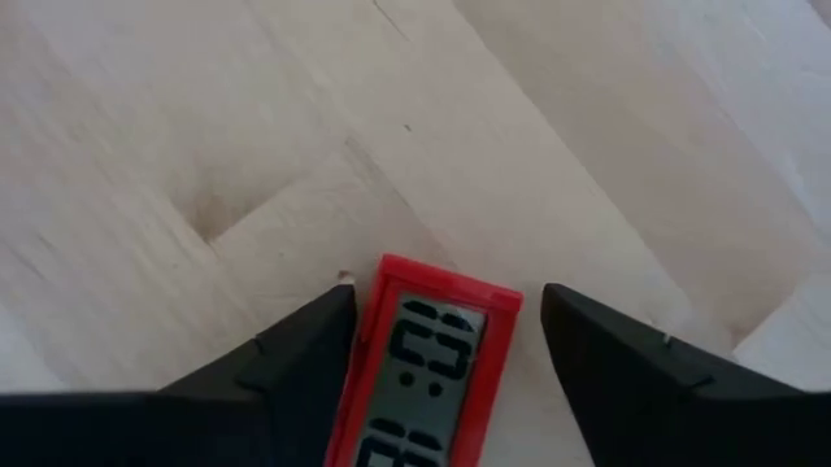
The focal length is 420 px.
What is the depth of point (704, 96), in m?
0.122
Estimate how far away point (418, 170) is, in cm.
11.1
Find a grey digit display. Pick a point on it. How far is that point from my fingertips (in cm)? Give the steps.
Where the fingertips would meet: pixel (454, 304), depth: about 10.9 cm
Grey digit display: pixel (429, 370), depth: about 9.6 cm
Forward = object depth - fingertip depth = 9.6 - 10.9 = -1.3 cm
Right of the fingertips: about -0.7 cm
Down from the fingertips: about 1.3 cm
Straight-line distance = sqrt(forward^2 + right^2 + down^2) = sqrt((-1.3)^2 + (-0.7)^2 + 1.3^2) = 2.0 cm
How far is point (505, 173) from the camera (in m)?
0.114
